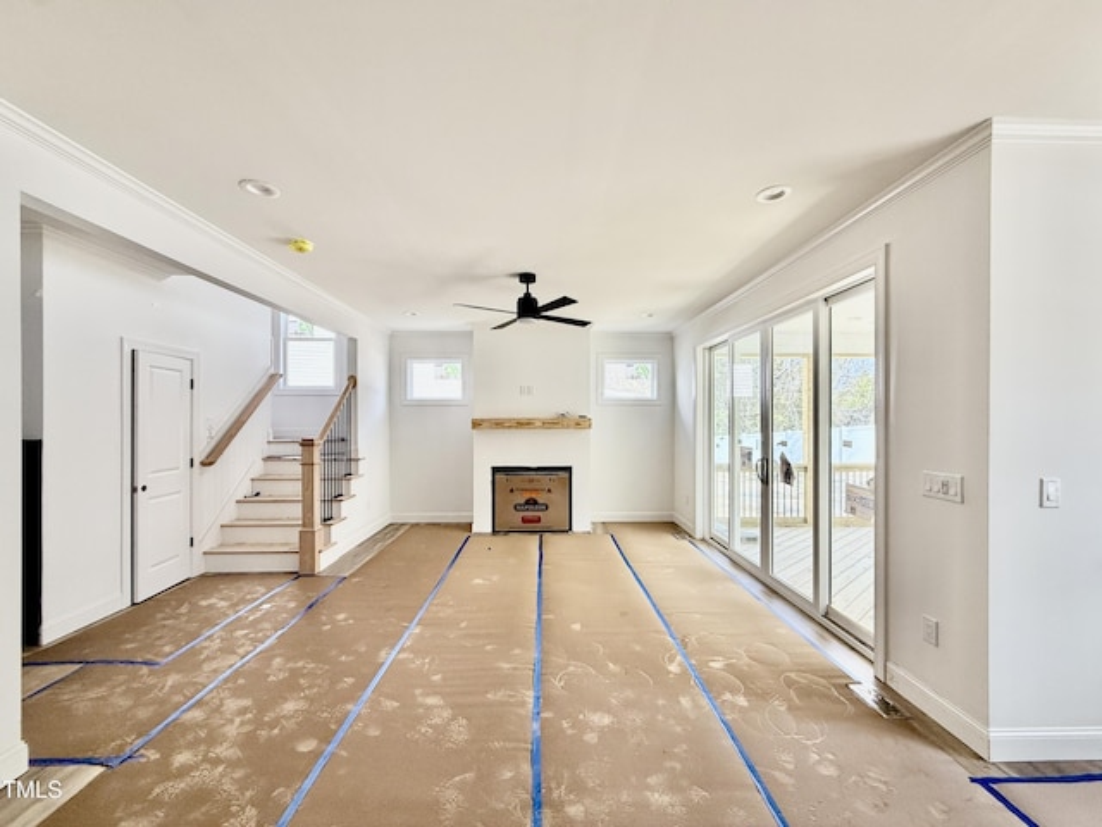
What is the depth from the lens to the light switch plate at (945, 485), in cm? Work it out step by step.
Edge pixels: (922, 487), (963, 487)
Physical size across the line of sight: about 18.3 cm
Size in the image = 963 - 922 = 41 px
Focal length: about 490 px
Distance from the camera = focal length * physical size / size in the image = 490 * 18.3 / 41 = 218.7 cm
